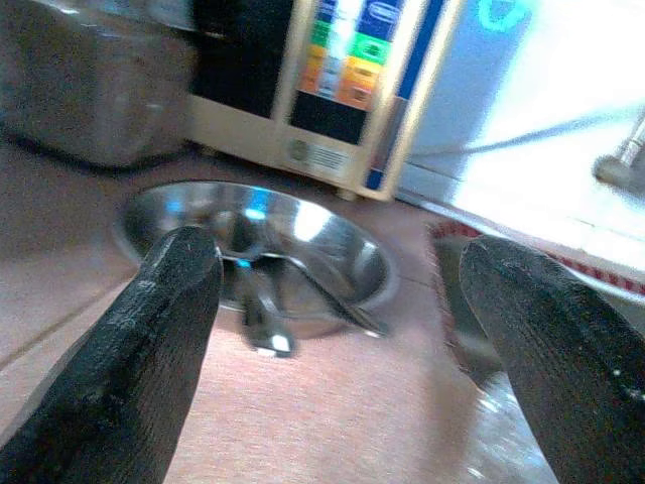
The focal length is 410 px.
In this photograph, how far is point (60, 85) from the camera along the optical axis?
0.932 feet

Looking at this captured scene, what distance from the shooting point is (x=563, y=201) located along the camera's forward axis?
527 millimetres

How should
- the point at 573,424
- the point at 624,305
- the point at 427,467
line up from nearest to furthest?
the point at 573,424 < the point at 427,467 < the point at 624,305

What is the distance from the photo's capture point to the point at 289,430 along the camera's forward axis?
0.163 meters

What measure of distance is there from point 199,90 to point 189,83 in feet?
0.043

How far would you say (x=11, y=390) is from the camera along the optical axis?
0.476ft

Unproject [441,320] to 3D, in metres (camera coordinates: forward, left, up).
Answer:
(0.276, -0.080, -0.053)

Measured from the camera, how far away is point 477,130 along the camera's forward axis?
1.671 ft

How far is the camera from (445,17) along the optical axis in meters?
0.332

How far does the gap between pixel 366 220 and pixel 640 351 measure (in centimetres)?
33.8

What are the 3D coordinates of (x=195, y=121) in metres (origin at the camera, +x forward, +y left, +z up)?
(0.387, 0.125, 0.117)

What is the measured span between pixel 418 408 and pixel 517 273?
13.5 centimetres

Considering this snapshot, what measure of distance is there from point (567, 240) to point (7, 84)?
626 millimetres

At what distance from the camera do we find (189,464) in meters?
0.140

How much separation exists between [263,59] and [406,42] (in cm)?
12.5

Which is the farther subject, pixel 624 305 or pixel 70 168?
pixel 624 305

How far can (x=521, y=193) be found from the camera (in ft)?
1.741

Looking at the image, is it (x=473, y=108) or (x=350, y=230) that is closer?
(x=350, y=230)

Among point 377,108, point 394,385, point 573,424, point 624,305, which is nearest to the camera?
point 573,424

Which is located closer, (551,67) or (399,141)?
(399,141)

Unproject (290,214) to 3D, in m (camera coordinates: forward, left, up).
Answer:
(0.303, 0.025, 0.022)

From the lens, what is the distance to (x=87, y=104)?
28.7 centimetres

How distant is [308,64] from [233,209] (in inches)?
6.16
